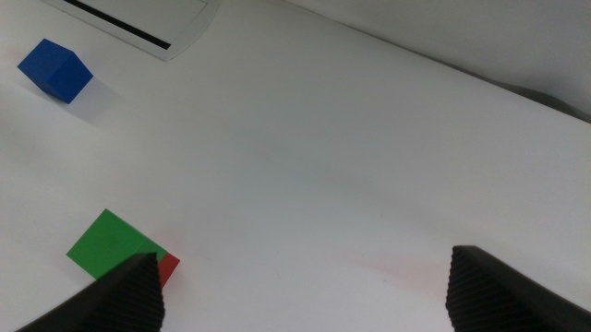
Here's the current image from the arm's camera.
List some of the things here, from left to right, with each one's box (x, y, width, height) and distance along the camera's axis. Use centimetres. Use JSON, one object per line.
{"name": "blue cube", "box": [18, 39, 75, 64], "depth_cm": 48.7}
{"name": "green block", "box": [66, 209, 100, 70], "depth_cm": 37.7}

